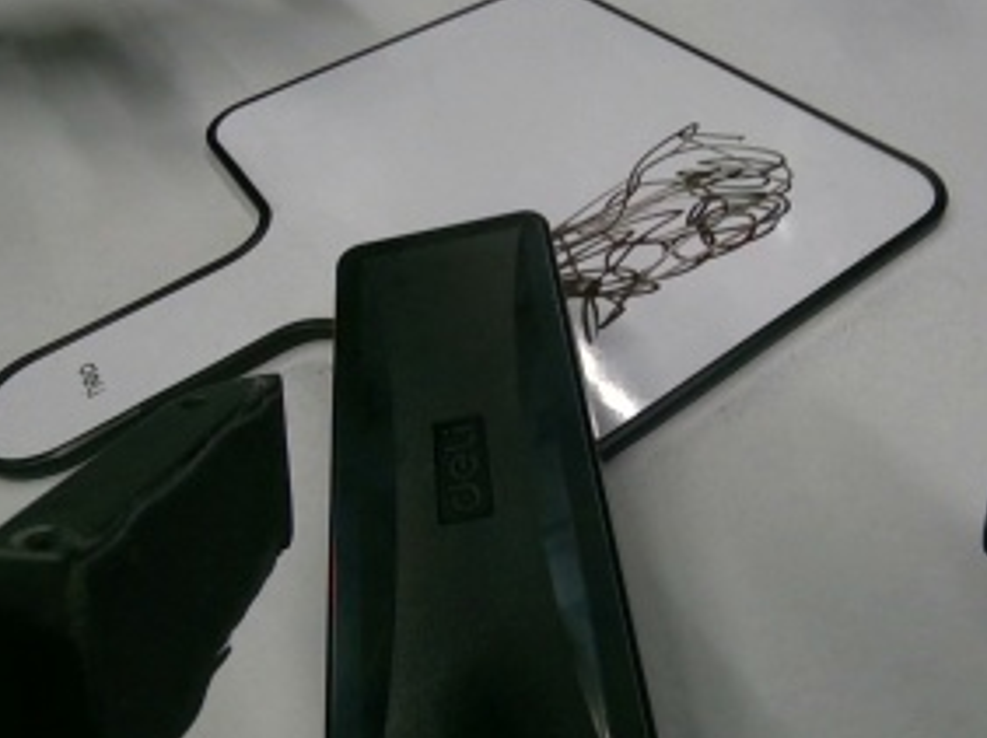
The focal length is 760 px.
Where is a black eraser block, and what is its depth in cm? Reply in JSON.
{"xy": [484, 669], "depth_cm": 11.5}
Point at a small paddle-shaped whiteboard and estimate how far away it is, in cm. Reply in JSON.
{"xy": [722, 201], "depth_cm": 22.3}
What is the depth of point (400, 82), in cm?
28.7
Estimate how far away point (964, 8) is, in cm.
28.9
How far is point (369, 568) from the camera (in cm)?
12.8
